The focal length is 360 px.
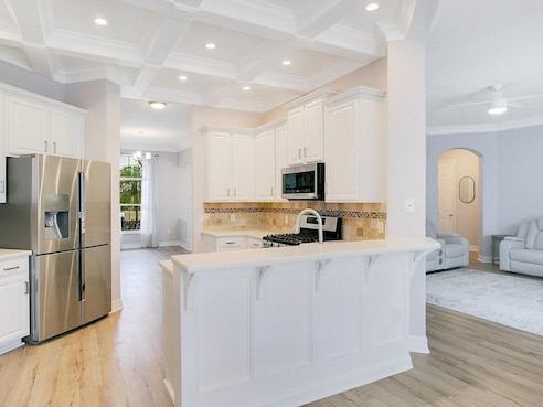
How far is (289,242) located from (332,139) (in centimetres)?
118

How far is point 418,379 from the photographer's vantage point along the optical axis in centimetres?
273

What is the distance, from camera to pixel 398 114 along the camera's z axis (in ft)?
11.0

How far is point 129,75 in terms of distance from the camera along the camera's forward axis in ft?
14.4

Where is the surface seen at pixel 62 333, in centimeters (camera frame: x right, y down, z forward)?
(-212, 132, 360)

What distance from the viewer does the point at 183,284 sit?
203cm

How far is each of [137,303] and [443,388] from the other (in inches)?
145

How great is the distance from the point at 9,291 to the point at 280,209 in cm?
348

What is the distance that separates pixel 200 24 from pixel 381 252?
8.30 feet

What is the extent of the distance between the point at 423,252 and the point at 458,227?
7.56 m

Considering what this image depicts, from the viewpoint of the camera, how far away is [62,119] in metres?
4.02

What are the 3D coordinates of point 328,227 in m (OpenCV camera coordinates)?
(0.68, 0.29, 4.30)

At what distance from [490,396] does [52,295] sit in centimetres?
383

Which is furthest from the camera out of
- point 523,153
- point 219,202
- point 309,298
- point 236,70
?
point 523,153

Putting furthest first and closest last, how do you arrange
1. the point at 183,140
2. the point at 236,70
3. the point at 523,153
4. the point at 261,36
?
the point at 183,140 → the point at 523,153 → the point at 236,70 → the point at 261,36

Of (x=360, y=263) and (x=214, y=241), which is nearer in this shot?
(x=360, y=263)

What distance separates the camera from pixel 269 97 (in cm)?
540

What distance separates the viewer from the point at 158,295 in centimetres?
518

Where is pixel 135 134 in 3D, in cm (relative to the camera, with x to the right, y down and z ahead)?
(-317, -162, 830)

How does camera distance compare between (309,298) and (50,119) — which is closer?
(309,298)

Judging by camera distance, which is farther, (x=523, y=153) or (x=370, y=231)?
(x=523, y=153)

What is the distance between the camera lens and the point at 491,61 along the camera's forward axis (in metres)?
4.24

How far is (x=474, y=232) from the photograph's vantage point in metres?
9.16
